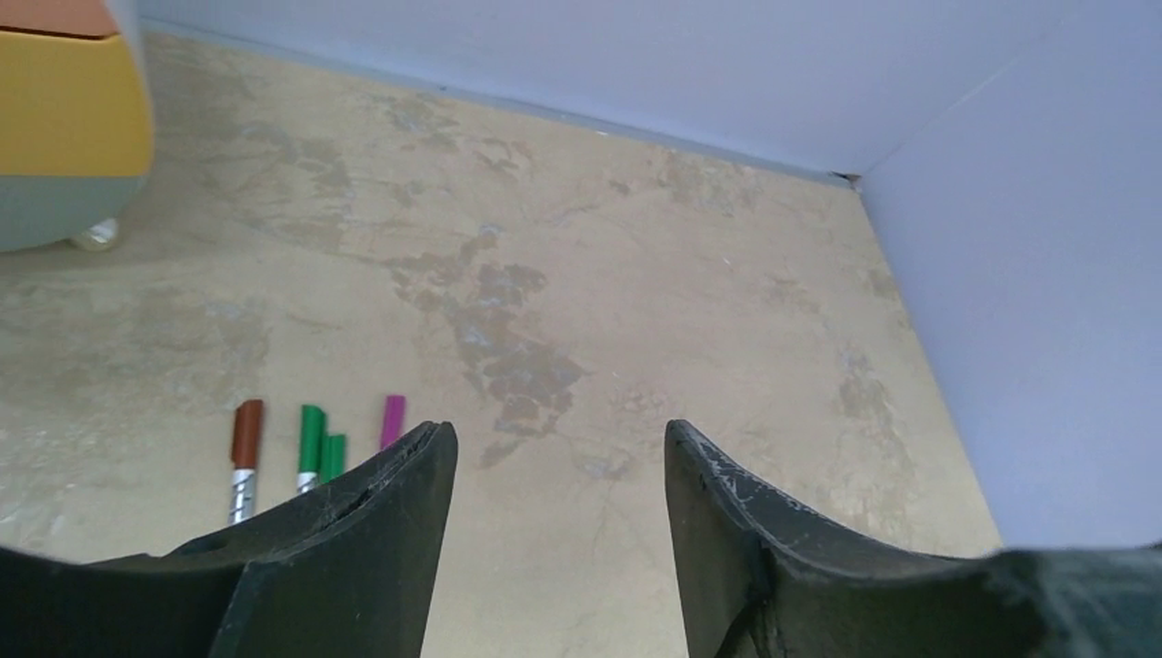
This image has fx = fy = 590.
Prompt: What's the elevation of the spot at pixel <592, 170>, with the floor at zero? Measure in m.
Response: 0.000

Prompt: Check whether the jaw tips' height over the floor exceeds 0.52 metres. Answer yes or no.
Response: no

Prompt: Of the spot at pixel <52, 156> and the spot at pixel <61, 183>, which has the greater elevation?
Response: spot at pixel <52, 156>

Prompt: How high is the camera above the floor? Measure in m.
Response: 0.390

